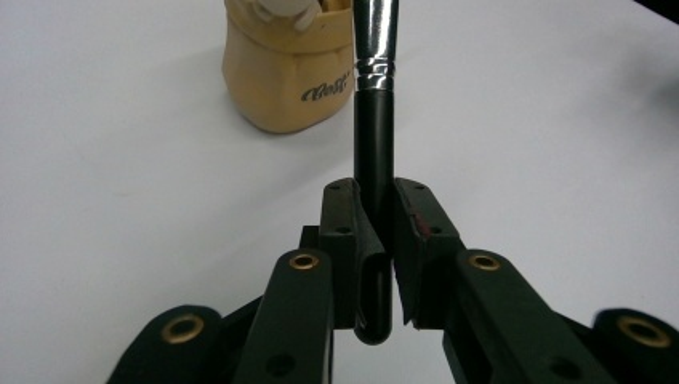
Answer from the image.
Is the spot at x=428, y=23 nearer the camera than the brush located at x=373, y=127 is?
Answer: no
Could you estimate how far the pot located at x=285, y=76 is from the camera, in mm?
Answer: 178 mm
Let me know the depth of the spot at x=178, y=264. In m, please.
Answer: 0.165 m
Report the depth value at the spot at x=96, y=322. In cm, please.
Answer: 14.7 cm
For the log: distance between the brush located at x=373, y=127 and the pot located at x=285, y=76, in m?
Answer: 0.107 m
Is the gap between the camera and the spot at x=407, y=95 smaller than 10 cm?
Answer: no
